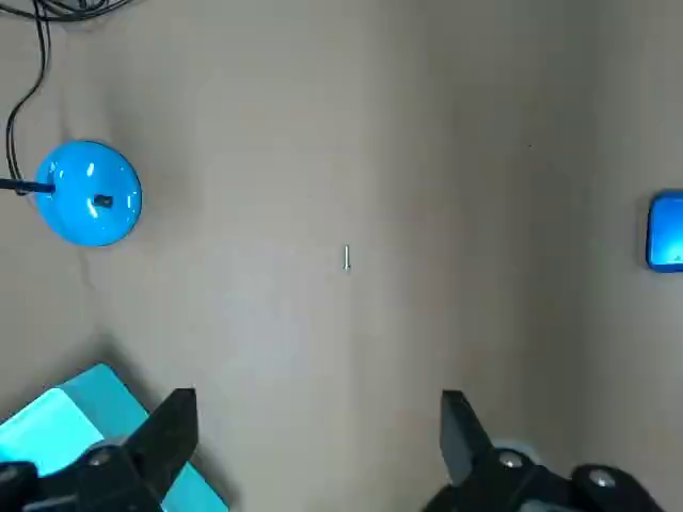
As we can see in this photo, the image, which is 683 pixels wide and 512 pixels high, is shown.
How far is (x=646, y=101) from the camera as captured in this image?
1.771ft

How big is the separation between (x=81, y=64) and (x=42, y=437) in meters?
0.54

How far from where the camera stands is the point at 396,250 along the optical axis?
573 mm

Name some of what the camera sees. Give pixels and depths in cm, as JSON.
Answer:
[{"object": "screw", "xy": [347, 258], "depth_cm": 57.6}]

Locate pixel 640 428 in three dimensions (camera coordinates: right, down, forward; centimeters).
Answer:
(44.3, 24.8, 61.1)

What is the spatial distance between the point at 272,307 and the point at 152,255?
18.3 centimetres

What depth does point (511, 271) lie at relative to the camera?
57.7 centimetres

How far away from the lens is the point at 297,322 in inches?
23.26

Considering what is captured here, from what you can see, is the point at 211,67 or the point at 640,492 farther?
the point at 211,67

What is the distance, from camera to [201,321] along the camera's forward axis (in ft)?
1.94

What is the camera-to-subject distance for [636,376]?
23.57 inches

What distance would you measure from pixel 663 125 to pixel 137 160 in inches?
27.74

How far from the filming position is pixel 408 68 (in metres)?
0.54

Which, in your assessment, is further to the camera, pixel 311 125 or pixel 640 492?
pixel 311 125

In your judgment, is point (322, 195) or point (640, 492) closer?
point (640, 492)

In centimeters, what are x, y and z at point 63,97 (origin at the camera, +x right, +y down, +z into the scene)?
(-37.1, -21.8, 54.4)

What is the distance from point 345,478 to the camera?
0.63m

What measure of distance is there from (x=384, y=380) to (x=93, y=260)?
1.470 ft
